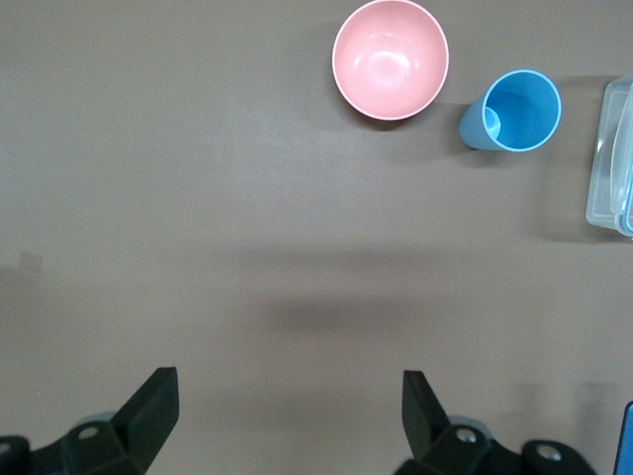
**Depth of the surface at (41,136) from the viewer? I need it in metres. Number only.**
0.500

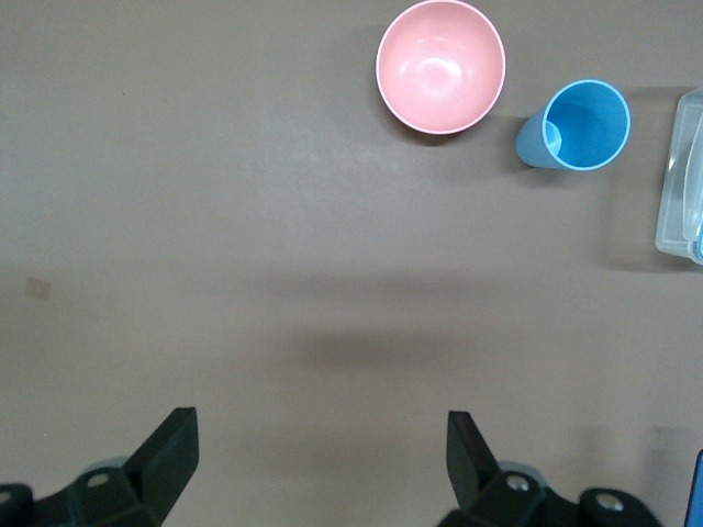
**Depth of the surface at (100,300) from the viewer? I need it in metres. Number only.**
0.525

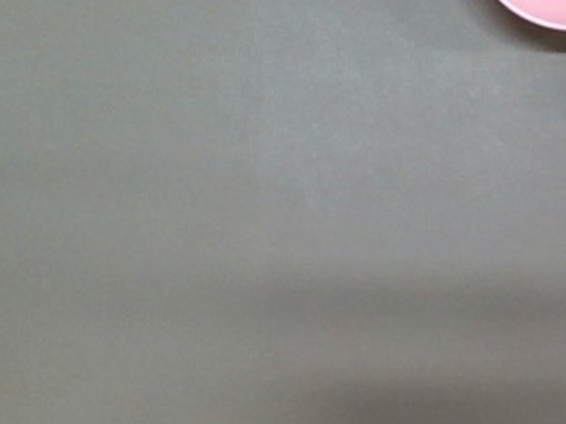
**Depth of the surface at (429,242) from the viewer? I need it in metres. Number only.**
0.504

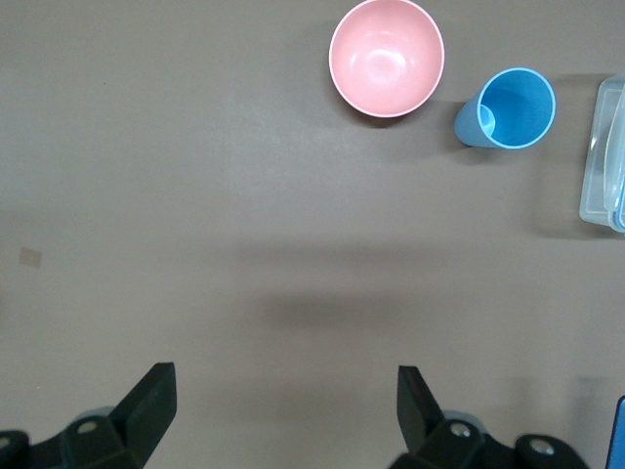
**Depth of the surface at (174,154) from the viewer? I need it in metres. Number only.**
0.502

